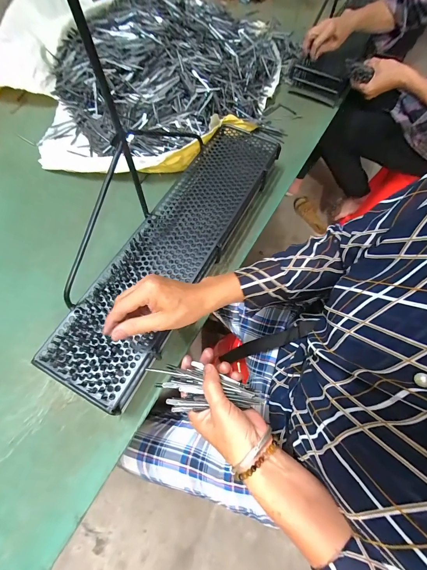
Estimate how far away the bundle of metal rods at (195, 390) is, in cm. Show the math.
Opposite edges: (147, 370), (263, 403)
Actual size ≈ 14.7 cm
Size in the image = √((263 − 147)² + (403 − 370)²) = 121 px
Focal length ≈ 250 px
Depth = focal length × actual size / size in the image = 250 × 14.7 / 121 = 30.4 cm
